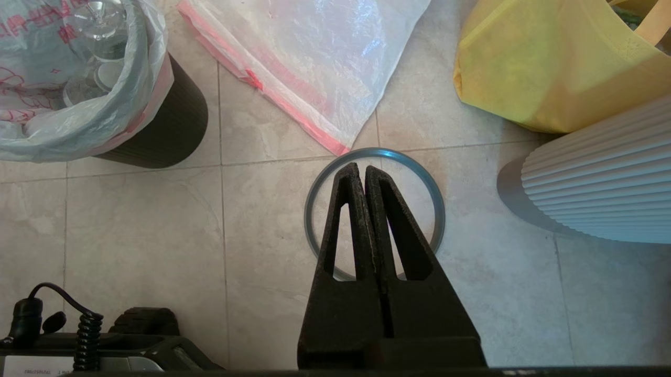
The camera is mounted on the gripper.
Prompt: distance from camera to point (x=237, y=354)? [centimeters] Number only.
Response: 60.2

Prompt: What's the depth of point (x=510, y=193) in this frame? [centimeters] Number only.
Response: 57.4

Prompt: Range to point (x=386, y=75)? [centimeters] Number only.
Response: 61.1

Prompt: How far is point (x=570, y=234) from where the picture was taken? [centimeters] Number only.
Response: 60.3

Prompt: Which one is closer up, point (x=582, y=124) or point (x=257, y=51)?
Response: point (x=582, y=124)

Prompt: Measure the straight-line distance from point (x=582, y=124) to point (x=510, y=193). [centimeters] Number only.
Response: 15.4

